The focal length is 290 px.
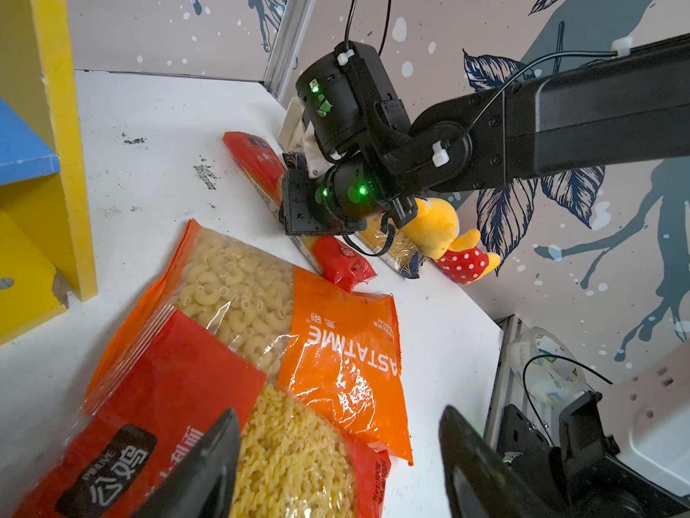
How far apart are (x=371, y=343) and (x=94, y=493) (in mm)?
228

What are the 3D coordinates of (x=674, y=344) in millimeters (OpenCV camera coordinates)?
(527, 127, 480)

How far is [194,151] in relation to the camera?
0.41 metres

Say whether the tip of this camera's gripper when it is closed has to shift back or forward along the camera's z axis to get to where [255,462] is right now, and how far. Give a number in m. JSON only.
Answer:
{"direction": "forward", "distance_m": 0.098}

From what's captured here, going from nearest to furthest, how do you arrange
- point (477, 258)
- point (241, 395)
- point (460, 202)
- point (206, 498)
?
1. point (206, 498)
2. point (241, 395)
3. point (477, 258)
4. point (460, 202)

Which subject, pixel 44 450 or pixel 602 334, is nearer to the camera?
pixel 44 450

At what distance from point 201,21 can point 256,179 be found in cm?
32.7

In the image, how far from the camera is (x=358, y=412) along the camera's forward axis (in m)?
0.27

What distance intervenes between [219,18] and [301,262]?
1.541 ft

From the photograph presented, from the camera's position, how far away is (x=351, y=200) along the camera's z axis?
25.9 cm

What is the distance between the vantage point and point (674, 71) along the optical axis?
0.479 ft

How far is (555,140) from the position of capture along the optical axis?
0.17 meters

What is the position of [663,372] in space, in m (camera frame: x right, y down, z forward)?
(0.250, 0.083, 0.236)

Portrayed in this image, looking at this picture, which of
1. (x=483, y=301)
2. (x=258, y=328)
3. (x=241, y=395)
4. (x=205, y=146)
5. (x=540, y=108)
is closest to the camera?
(x=540, y=108)

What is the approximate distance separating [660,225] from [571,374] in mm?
241

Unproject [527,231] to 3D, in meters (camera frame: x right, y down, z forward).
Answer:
(0.328, -0.047, 0.530)

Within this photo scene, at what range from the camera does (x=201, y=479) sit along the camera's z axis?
0.227ft

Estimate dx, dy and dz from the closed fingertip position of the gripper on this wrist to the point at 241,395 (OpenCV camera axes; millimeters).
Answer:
(-74, 45, 118)

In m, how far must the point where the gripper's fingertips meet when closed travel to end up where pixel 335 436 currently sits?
0.16

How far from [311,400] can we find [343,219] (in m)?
0.16

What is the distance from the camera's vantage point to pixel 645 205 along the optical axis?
0.43 metres

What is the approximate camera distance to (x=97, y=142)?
33.9 cm

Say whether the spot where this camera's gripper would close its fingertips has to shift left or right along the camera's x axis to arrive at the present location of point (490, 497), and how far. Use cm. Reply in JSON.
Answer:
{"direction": "right", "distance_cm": 3.5}

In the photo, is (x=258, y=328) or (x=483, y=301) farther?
(x=483, y=301)

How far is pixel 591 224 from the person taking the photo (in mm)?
477

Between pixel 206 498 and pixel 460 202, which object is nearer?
pixel 206 498

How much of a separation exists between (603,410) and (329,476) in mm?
248
